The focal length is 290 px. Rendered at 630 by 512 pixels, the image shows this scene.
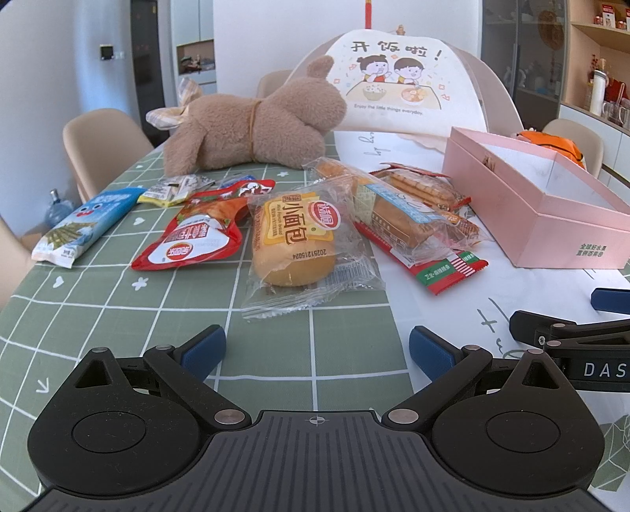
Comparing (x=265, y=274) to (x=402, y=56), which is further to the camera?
(x=402, y=56)

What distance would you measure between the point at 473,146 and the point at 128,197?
38.9cm

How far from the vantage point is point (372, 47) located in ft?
1.50

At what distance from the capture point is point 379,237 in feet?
0.70

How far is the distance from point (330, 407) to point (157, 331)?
113mm

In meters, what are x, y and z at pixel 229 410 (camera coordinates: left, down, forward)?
(0.021, 0.036, 0.062)

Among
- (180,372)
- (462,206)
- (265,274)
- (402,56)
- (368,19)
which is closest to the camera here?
(180,372)

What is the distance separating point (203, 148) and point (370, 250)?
242 millimetres

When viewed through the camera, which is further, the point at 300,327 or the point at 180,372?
the point at 300,327

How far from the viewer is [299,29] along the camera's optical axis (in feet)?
4.69

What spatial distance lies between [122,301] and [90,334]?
37 mm

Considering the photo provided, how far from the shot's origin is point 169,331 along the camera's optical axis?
162mm

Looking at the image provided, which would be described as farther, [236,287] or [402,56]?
[402,56]

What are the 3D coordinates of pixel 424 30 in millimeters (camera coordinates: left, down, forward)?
(-728, -1537, 1424)

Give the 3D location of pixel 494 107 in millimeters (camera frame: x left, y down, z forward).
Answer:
(-460, -393, 577)

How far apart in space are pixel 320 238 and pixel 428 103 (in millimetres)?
428

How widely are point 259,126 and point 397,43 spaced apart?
37.1cm

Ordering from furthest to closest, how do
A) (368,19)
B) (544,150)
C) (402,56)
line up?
(368,19) > (402,56) > (544,150)

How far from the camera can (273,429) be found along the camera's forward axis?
0.06 metres

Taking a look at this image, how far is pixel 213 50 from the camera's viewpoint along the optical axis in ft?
9.98

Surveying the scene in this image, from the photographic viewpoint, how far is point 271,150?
13.51 inches

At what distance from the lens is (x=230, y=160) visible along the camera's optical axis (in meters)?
0.35

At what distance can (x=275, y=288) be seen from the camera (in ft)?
0.63
